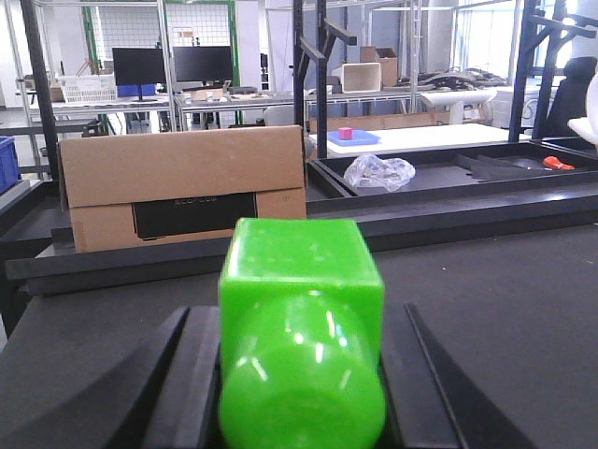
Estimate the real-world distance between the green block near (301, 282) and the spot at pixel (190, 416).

approx 1 in

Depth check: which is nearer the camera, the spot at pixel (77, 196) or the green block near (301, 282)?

The green block near (301, 282), it seems.

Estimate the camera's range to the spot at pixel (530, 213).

That's 42 in.

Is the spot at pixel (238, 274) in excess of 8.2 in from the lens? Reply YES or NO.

NO

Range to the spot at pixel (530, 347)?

Roughly 27 in from the viewpoint.

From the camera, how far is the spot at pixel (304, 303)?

It's about 3 in away.

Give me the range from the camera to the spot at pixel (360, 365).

Its depth is about 3 in.

